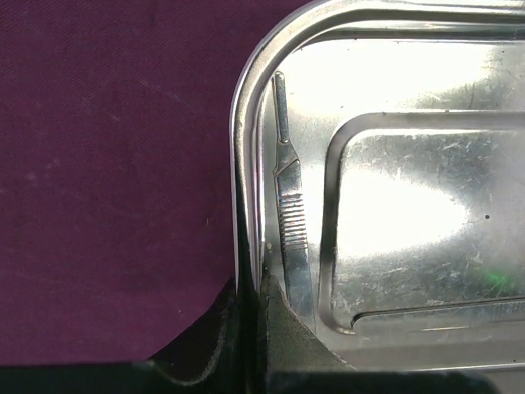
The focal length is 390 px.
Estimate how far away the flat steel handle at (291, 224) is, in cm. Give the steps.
Real span ≈ 9.5 cm
Edge pixels: (277, 74), (300, 314)
Span in pixels = √((300 − 277)² + (314 − 74)²) = 241 px
Distance from the camera = focal length × real span / span in pixels = 390 × 9.5 / 241 = 15.4 cm
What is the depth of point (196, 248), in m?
0.152
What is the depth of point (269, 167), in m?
0.140
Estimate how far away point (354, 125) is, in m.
0.139
